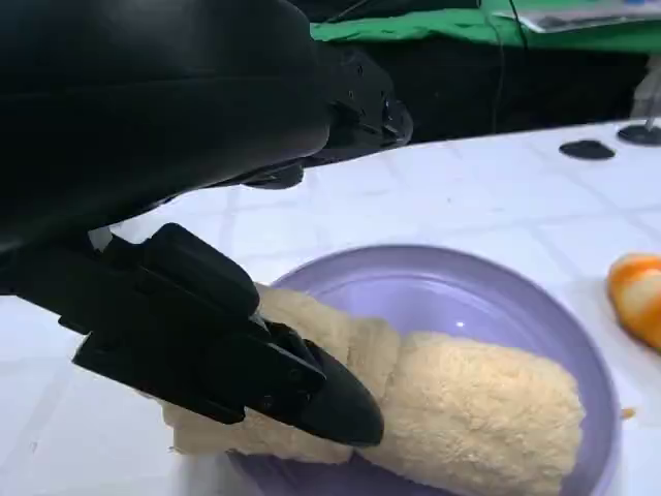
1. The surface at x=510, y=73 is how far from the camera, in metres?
Its depth is about 0.717 m.
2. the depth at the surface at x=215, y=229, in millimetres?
The camera is 391 mm from the surface at x=215, y=229.
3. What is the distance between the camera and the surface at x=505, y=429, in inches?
Its depth is about 5.4 in.
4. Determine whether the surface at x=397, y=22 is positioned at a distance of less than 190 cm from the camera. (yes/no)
yes
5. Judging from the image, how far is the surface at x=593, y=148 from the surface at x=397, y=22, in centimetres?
I'd say 47.3 cm.
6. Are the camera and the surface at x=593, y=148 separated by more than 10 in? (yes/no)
yes
